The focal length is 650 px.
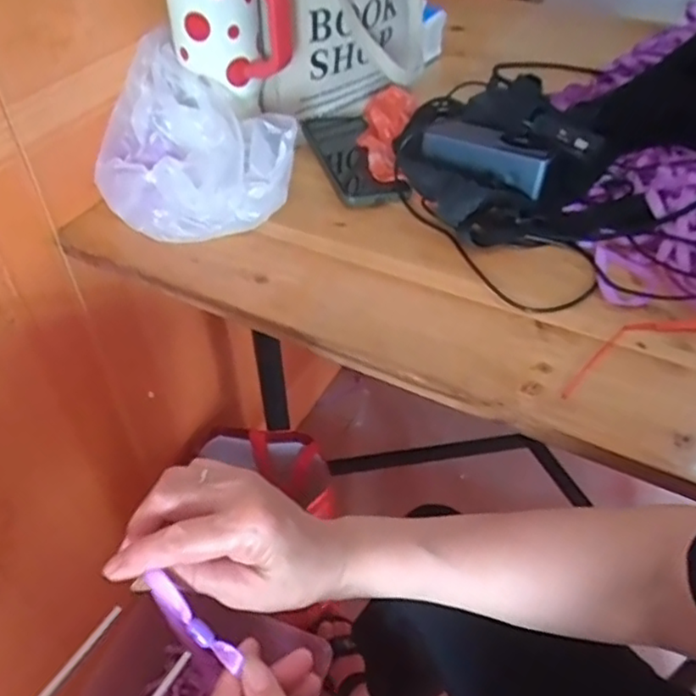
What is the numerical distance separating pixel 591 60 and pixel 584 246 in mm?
707

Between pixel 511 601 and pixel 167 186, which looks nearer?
pixel 511 601

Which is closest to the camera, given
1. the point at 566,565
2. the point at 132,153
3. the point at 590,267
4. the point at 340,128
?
the point at 566,565

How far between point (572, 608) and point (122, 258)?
481mm

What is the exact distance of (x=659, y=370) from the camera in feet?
1.655

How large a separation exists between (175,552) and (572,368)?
0.325 metres

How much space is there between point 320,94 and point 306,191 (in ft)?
0.429

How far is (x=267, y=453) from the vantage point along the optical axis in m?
1.045

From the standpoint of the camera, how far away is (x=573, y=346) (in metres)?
0.524

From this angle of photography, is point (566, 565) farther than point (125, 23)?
No

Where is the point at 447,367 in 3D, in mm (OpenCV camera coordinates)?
(77, 15, 508)

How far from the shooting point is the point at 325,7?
0.683 metres

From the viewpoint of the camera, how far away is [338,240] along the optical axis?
2.066 ft

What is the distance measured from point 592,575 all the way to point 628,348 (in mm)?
202

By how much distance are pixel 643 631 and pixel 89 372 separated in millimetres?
624

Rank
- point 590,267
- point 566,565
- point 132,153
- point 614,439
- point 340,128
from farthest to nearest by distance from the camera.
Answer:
point 340,128 → point 132,153 → point 590,267 → point 614,439 → point 566,565

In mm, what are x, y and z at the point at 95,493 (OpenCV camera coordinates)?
(-327, 189, 840)

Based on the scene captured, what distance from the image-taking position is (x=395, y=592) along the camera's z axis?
0.395 m

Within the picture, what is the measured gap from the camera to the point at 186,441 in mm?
982

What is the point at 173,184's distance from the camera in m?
0.602

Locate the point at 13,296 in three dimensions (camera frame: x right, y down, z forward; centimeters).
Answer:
(-32.2, -5.0, 62.9)

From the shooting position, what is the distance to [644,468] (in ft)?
1.465
